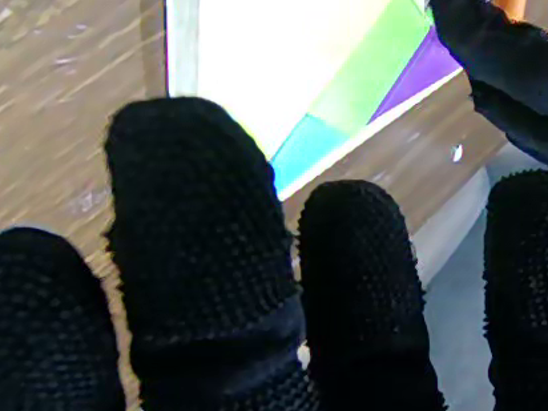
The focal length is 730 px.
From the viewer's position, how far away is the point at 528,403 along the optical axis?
0.333 feet

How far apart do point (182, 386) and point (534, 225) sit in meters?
0.060

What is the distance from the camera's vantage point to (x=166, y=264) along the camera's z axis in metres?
0.075

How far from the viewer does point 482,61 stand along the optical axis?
217 millimetres

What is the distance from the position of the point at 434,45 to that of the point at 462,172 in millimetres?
260

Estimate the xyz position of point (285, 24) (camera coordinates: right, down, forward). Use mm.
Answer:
(4, -48, 204)

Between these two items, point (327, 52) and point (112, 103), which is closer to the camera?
point (112, 103)

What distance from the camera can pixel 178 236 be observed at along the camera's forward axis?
0.075 metres

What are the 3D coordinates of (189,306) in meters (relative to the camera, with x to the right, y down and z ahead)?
(-0.008, 0.010, 0.074)

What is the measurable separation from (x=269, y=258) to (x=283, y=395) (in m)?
0.015

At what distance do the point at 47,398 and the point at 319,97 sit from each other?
18.3 centimetres

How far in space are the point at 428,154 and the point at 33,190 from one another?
294 mm

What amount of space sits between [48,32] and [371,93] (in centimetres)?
14.2

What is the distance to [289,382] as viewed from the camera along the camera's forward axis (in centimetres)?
7.7

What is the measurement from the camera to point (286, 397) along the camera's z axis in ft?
0.252

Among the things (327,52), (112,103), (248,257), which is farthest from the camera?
(327,52)

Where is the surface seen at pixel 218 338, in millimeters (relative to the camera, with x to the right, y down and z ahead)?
(-5, 14, 74)

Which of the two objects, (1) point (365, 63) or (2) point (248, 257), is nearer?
(2) point (248, 257)

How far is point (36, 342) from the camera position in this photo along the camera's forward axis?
0.253ft

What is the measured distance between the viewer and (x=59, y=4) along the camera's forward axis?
0.159m

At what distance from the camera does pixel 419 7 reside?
259 millimetres

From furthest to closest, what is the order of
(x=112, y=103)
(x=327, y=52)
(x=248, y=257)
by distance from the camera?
(x=327, y=52) > (x=112, y=103) > (x=248, y=257)
